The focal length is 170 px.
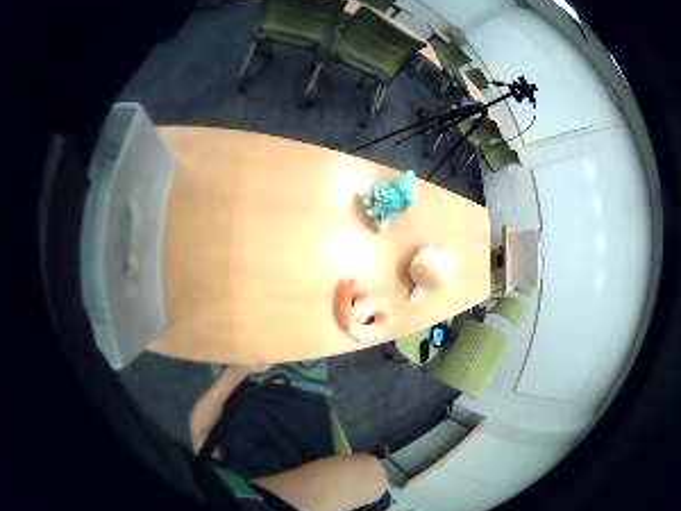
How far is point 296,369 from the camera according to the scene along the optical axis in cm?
50.5

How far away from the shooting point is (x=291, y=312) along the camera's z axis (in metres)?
0.322

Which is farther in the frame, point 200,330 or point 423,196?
point 423,196

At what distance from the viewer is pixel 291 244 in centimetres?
32.0

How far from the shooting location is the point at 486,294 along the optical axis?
27.19 inches

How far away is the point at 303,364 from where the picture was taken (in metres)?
0.528

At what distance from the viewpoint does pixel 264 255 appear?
300 millimetres

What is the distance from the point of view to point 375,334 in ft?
1.157

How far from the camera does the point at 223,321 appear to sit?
10.53 inches

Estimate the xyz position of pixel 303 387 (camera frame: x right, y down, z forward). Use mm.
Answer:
(-120, 420, 454)

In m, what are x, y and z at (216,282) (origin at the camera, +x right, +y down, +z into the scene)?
(-0.221, 0.050, 0.263)

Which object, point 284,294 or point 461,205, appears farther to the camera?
point 461,205

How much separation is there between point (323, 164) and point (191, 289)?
0.361 metres

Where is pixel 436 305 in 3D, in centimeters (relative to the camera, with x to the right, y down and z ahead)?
(31.3, 16.5, 49.9)

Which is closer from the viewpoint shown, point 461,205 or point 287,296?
point 287,296

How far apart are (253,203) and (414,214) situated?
0.404 metres

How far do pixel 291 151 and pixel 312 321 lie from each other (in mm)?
357

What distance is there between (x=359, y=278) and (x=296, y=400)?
0.385 m

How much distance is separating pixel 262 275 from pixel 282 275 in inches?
1.50

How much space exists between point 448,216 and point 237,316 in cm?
66.4

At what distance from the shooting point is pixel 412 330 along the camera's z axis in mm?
453
